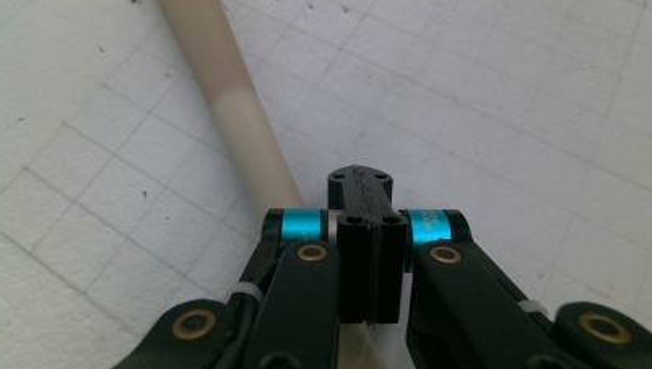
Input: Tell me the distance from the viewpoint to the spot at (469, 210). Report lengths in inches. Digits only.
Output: 4.5
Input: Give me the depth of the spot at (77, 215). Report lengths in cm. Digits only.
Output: 11.6
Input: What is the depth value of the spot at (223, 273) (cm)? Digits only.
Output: 10.9
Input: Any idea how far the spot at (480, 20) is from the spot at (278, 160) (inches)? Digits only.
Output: 3.9
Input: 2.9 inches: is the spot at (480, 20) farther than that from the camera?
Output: yes
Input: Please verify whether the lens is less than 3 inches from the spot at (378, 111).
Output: no
